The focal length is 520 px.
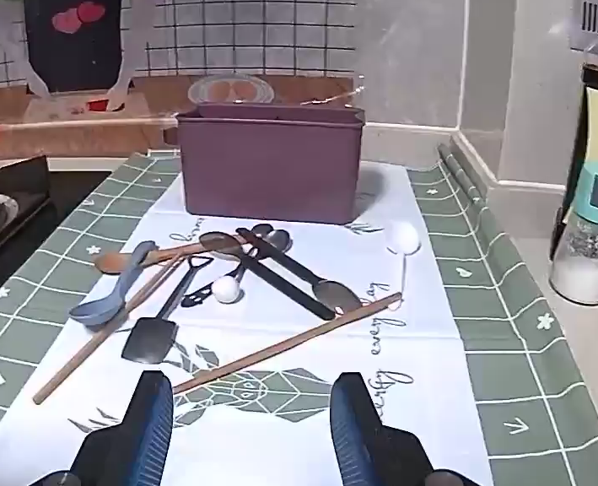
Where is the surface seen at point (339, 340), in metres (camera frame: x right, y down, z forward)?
(0.029, 0.069, 0.367)

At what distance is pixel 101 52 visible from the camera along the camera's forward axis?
0.668 metres

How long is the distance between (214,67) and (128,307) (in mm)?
405

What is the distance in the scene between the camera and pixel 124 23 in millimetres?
646

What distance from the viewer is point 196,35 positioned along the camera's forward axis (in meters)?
0.652

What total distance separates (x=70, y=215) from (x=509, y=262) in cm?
44.6

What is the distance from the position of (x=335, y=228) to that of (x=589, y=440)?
1.081 feet

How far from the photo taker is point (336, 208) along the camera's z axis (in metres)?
0.536

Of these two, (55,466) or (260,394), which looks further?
(260,394)

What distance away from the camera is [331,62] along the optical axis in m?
0.660

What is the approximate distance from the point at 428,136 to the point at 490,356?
40.6cm

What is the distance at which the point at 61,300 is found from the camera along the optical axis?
398mm

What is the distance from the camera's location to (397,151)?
696 mm

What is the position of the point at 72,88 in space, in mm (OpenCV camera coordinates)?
(-331, -232, 694)

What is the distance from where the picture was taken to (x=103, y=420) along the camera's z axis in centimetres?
28.8

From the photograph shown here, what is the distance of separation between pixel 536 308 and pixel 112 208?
43.9 cm

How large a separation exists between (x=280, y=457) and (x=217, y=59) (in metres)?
0.548

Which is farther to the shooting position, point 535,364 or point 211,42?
point 211,42

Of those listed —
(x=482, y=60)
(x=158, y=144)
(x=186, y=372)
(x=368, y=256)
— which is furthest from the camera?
(x=158, y=144)

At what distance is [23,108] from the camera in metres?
0.710

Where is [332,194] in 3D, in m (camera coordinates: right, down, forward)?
(0.035, -0.049, 0.529)

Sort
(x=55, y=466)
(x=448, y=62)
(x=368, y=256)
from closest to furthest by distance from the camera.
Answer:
(x=55, y=466), (x=368, y=256), (x=448, y=62)

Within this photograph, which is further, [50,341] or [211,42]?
[211,42]
